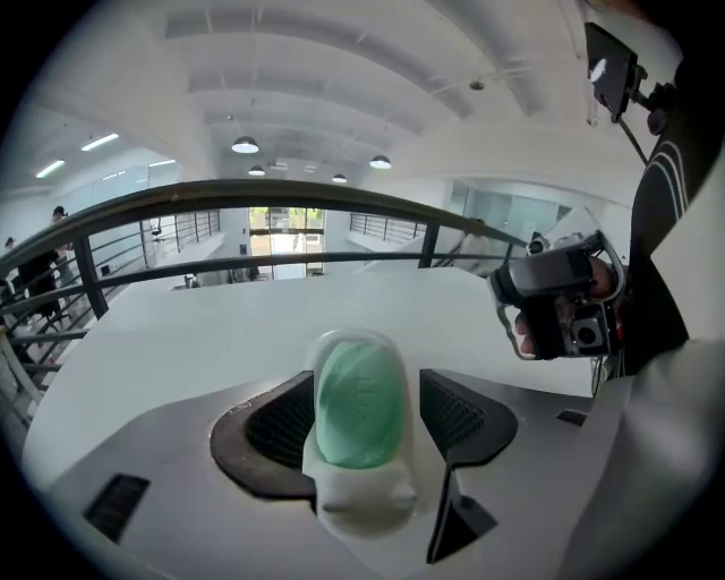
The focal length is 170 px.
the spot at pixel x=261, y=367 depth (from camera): 18.1 centimeters
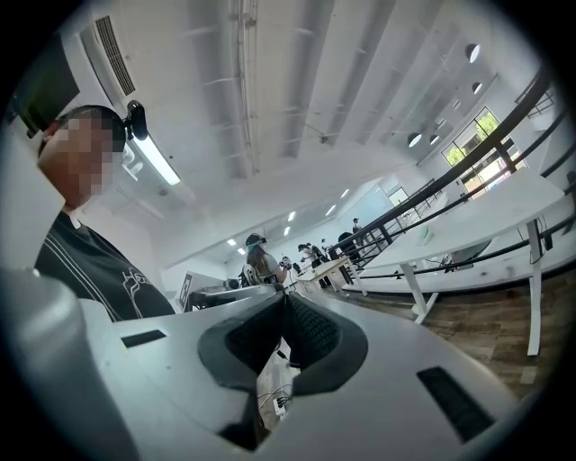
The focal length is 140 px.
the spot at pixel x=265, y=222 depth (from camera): 315.6 centimeters
